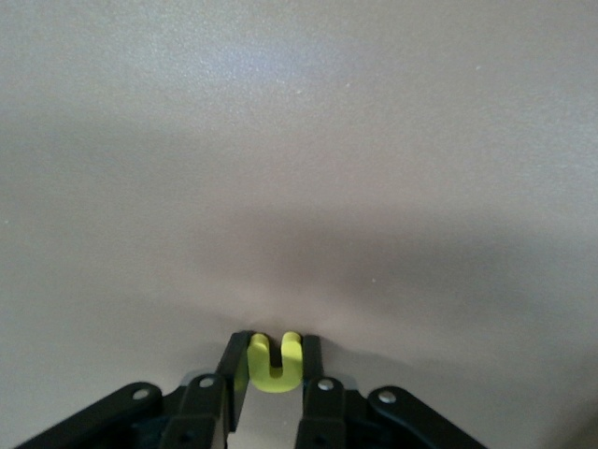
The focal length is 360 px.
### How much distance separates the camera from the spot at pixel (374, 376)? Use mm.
158 millimeters

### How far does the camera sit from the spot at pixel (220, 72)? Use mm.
138 millimeters

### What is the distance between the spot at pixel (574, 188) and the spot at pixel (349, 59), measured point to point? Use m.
0.098 meters

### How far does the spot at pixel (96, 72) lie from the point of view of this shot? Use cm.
14.2 centimeters

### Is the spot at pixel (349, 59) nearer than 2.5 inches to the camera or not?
No

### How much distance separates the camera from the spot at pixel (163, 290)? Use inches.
6.2 inches

